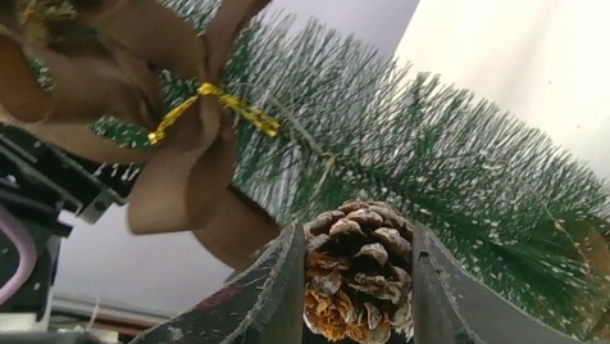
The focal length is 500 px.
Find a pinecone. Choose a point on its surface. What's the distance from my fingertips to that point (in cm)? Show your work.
Where the fingertips would meet: pixel (362, 238), depth ~ 14.9 cm
Pinecone: pixel (359, 243), depth ~ 14.2 cm
Forward = object depth - fingertip depth = 14.2 - 14.9 = -0.7 cm
Right of the fingertips ~ -0.1 cm
Down from the fingertips ~ 0.1 cm
Distance = sqrt(forward**2 + right**2 + down**2) = sqrt((-0.7)**2 + (-0.1)**2 + 0.1**2) = 0.7 cm
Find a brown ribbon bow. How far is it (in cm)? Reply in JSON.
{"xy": [103, 53], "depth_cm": 17.6}
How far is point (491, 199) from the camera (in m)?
0.24
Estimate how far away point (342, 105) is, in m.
0.23
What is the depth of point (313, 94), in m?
0.23
